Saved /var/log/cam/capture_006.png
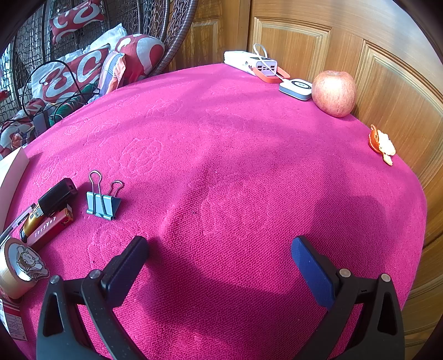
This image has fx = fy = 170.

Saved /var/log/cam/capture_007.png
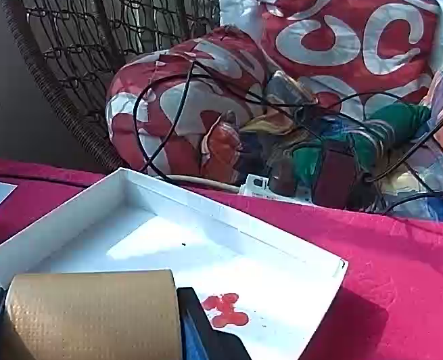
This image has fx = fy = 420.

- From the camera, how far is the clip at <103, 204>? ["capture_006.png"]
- 117 mm
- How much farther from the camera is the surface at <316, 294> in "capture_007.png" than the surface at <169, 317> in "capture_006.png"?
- 253 mm
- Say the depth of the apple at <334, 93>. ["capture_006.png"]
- 187 mm
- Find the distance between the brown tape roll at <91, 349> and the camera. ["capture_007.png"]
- 93 mm
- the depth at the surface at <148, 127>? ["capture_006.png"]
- 197 mm
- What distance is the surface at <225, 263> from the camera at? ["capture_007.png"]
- 368 mm
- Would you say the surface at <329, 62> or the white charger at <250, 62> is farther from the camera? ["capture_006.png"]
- the white charger at <250, 62>
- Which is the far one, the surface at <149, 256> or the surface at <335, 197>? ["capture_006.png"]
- the surface at <335, 197>
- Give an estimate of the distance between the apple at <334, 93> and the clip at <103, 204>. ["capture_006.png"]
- 320 mm
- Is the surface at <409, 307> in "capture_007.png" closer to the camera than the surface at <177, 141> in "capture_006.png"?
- no
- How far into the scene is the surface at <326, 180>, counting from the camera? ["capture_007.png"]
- 444 mm
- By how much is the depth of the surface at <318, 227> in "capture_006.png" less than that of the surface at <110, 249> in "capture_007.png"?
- 263 mm
